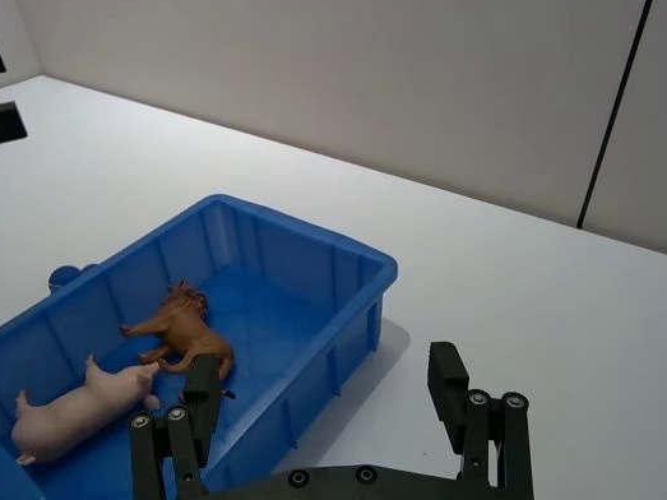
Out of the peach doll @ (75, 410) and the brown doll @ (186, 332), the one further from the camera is the brown doll.
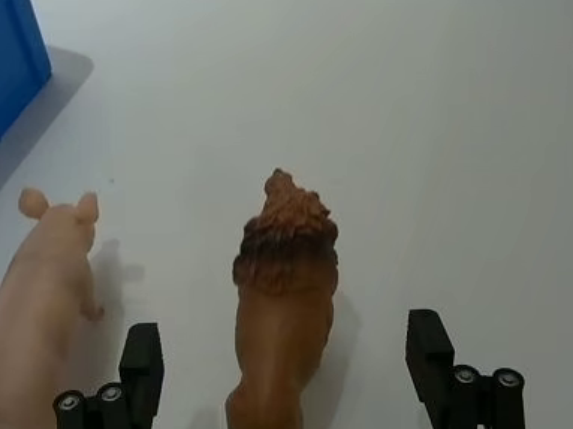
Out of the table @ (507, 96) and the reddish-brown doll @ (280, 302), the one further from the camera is the table.
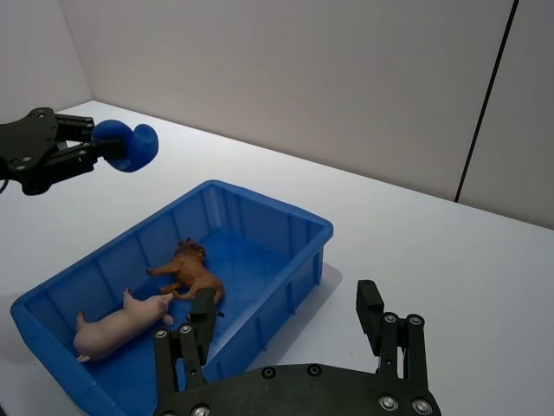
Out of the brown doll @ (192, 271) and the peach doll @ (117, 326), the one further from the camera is the brown doll.
